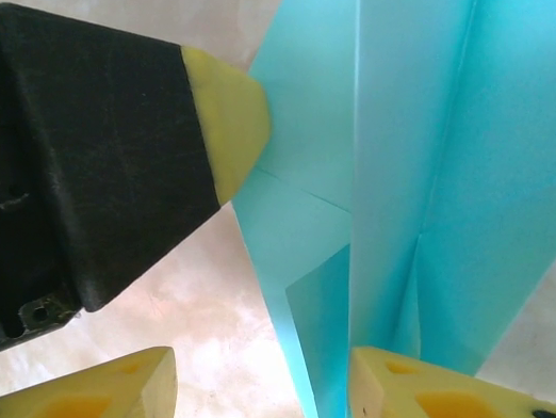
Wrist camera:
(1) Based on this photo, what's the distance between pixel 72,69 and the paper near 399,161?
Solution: 7.7 centimetres
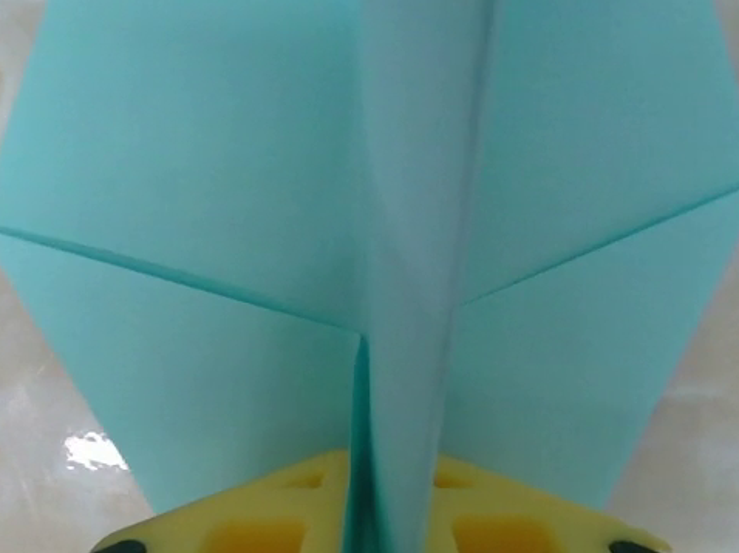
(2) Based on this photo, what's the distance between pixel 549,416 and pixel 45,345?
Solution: 7.5 centimetres
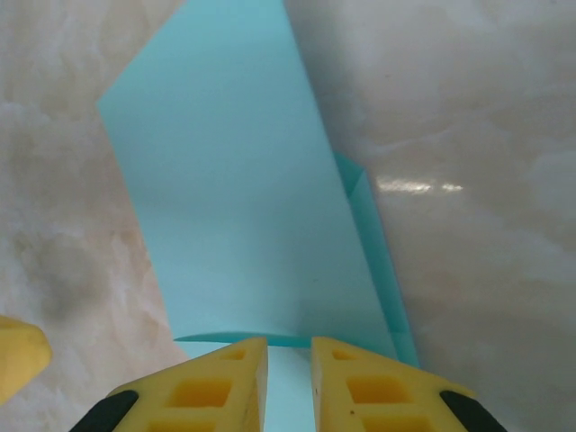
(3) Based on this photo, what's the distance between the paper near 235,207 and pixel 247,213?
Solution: 0.5 centimetres
